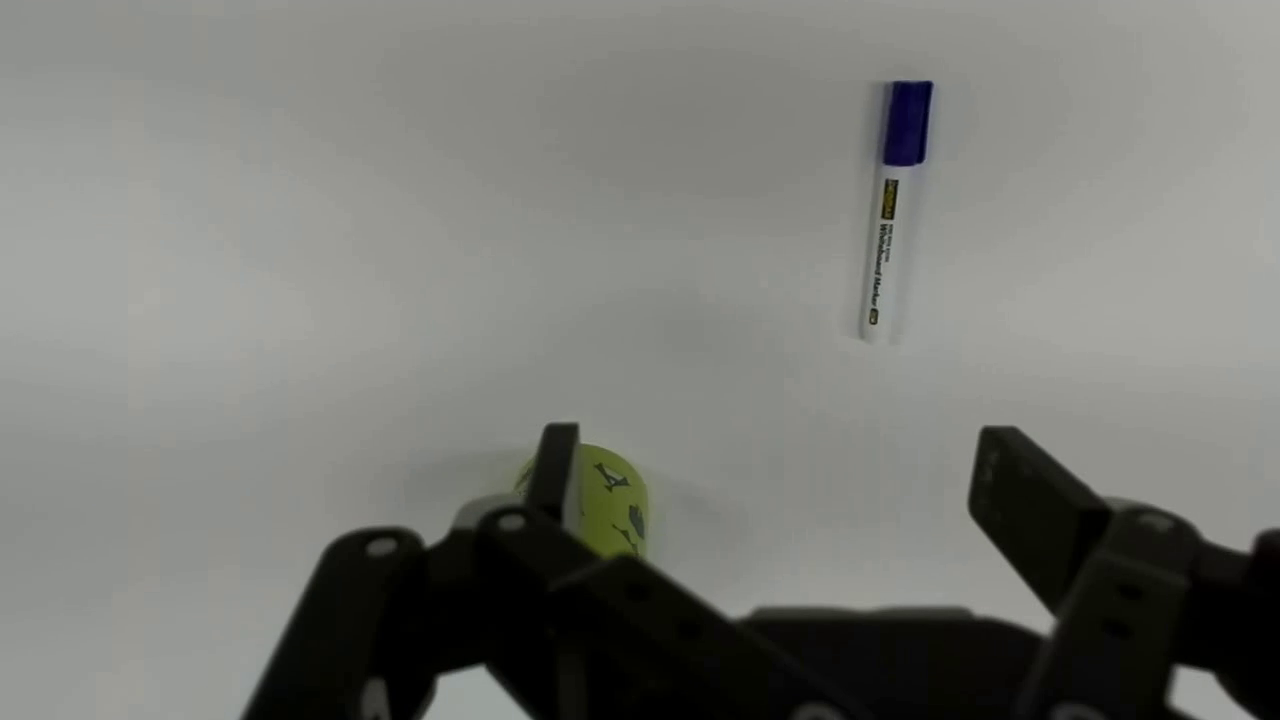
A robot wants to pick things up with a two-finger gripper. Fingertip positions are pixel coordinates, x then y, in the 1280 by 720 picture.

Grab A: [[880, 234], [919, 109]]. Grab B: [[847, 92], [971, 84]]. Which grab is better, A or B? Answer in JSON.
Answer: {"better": "B", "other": "too_narrow"}

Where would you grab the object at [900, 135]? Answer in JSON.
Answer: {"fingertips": [[854, 163], [936, 173]]}

